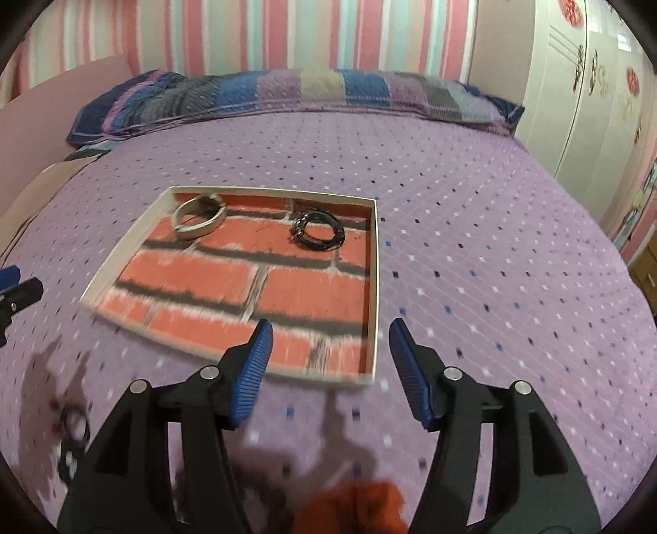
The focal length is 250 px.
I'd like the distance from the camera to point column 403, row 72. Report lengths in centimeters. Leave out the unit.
100.3
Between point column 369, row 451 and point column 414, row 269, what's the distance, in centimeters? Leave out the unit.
20.5
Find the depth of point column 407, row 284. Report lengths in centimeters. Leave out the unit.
27.5
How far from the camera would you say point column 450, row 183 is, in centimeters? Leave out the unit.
44.4
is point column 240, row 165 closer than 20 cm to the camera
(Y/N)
N
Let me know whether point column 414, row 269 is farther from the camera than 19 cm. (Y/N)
Y
